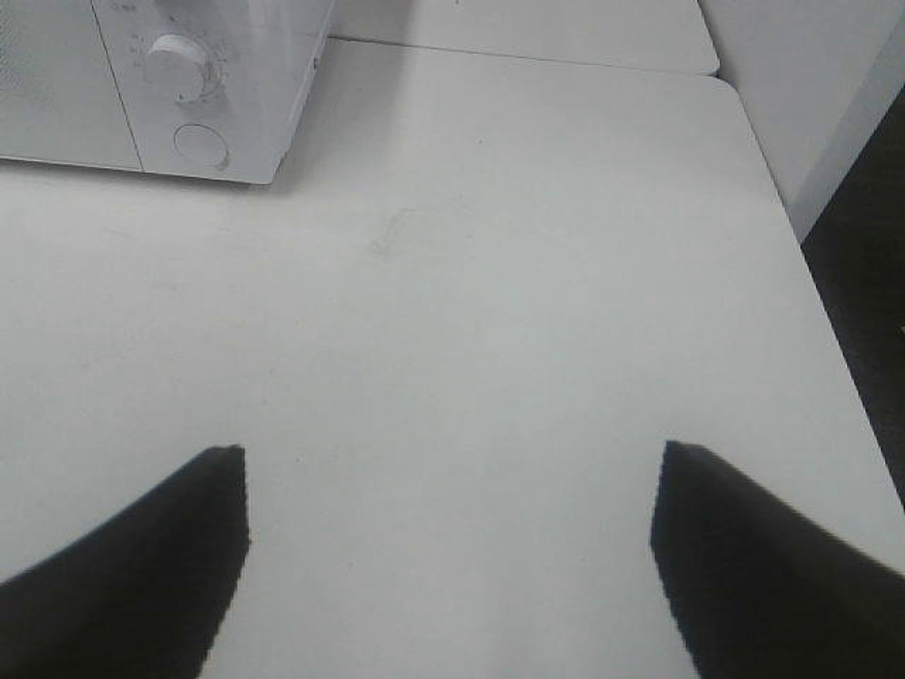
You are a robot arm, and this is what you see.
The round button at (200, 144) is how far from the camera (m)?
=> Its depth is about 0.476 m.
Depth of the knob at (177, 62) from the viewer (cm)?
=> Its depth is about 41.5 cm.
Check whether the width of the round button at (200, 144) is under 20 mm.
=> no
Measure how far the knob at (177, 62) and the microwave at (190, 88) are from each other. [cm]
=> About 1.6 cm.
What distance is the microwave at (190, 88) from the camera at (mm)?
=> It's roughly 427 mm from the lens.
